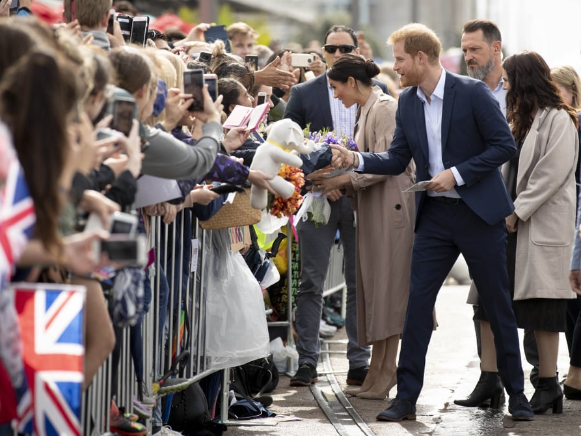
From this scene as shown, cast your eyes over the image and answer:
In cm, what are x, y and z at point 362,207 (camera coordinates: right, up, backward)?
(52, 7, -766)

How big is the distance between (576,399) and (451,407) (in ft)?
3.17

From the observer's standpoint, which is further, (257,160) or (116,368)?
(257,160)

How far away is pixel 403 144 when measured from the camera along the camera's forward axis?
703cm

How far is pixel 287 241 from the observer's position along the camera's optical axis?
339 inches

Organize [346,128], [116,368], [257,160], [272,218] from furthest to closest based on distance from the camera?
[346,128] > [272,218] > [257,160] > [116,368]

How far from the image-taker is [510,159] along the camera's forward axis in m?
6.89

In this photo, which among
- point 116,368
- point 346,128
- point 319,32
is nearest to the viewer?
point 116,368

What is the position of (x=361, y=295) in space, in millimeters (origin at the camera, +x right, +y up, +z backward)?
(524, -570, -7768)

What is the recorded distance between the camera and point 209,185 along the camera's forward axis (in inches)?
231

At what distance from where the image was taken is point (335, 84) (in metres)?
7.85

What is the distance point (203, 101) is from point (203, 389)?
2.16m

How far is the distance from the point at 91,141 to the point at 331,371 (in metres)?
5.37

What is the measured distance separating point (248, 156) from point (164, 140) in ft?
6.09

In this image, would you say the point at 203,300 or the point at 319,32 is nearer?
the point at 203,300

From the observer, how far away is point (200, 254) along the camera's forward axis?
612cm

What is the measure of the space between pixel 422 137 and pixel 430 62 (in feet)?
1.57

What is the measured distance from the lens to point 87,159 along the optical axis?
356cm

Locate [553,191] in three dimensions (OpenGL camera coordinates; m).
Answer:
(1.77, 0.18, -7.04)

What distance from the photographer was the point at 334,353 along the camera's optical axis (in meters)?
9.54

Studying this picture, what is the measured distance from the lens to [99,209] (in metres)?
3.70

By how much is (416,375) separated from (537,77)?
2.18 meters
